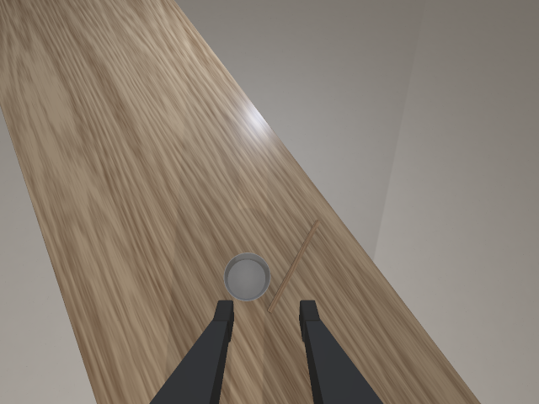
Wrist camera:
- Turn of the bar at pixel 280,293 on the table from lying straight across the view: 59°
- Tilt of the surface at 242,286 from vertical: 90°
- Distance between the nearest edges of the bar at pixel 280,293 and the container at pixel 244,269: 23 mm
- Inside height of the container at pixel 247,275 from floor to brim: 38 mm
